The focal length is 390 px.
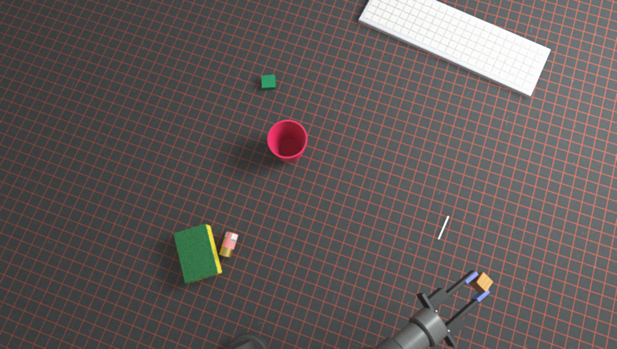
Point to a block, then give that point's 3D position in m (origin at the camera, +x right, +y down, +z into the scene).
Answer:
(268,82), at (-0.092, -0.213, 0.912)

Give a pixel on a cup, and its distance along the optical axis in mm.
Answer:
(287, 140), 894 mm

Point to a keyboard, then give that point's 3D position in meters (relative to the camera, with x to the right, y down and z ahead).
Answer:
(460, 41), at (0.356, -0.313, 0.924)

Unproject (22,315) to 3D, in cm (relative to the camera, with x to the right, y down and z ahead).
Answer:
(-60.1, 29.6, 82.8)

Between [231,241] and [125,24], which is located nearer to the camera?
[231,241]

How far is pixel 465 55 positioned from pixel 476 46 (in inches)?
1.48

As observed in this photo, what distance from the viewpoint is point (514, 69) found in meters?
0.906

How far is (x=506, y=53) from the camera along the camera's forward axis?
0.915 meters

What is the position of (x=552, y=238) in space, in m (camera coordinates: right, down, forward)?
(0.520, 0.137, 0.839)

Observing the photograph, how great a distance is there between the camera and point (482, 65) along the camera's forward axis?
0.910m

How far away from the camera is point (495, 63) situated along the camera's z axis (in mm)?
913

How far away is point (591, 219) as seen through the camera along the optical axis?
0.846 metres

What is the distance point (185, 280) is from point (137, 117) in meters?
0.397

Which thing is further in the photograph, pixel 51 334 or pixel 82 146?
pixel 82 146

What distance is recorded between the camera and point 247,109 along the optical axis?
91.7cm

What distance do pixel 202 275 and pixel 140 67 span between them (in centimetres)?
52.0

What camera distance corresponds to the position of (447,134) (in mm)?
894

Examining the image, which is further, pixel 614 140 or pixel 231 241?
pixel 614 140

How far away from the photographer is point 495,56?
914mm

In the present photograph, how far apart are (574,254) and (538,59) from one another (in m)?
0.443

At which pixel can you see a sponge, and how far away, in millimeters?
(197,253), 809 millimeters
